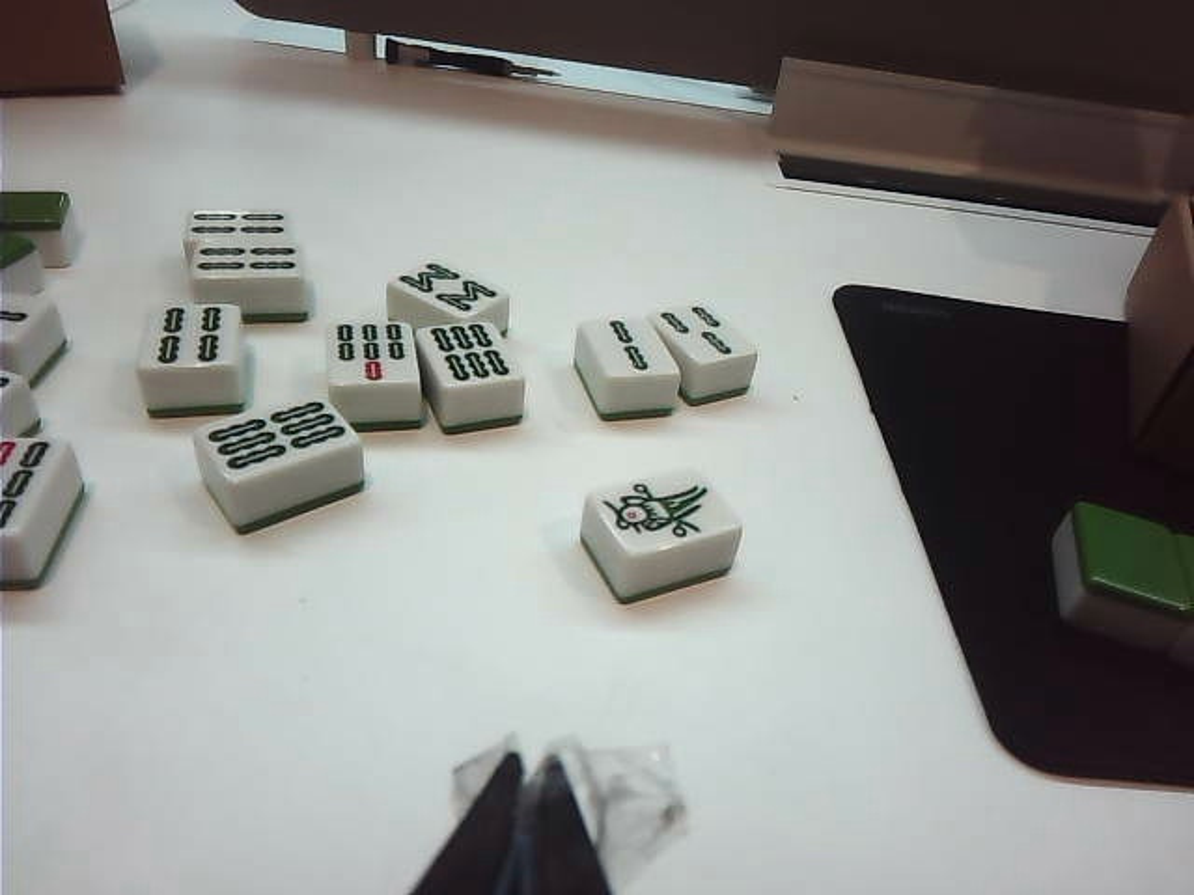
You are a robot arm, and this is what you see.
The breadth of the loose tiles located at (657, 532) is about 5.0 cm.
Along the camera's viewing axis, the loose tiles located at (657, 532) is 26.6 cm out.
